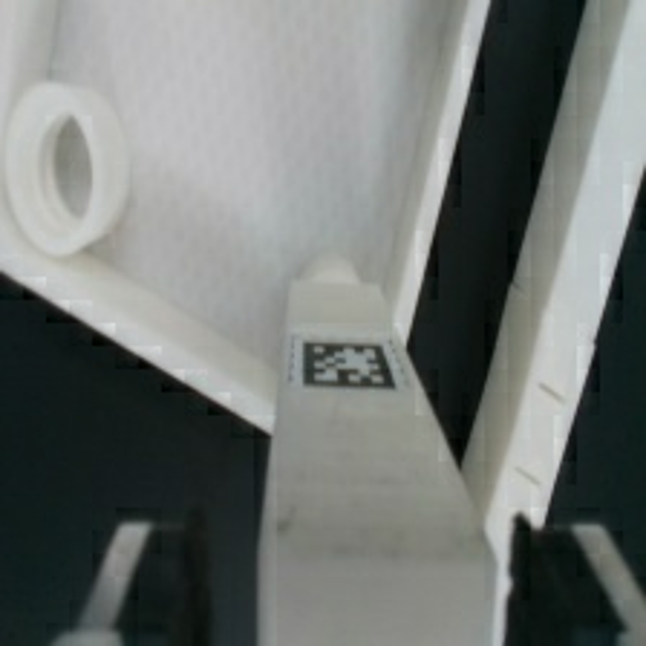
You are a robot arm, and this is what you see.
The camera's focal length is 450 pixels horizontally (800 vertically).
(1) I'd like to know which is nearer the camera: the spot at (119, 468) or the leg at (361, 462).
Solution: The leg at (361, 462).
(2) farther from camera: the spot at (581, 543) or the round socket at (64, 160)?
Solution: The round socket at (64, 160).
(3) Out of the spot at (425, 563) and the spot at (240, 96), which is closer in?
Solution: The spot at (425, 563).
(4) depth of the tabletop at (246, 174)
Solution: 18.5 cm.
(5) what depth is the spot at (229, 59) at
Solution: 18.0 cm.
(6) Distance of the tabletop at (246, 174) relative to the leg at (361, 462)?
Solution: 12.7 cm.
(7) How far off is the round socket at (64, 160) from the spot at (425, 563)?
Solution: 17.7 cm.
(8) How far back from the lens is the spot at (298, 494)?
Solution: 6.6 cm.
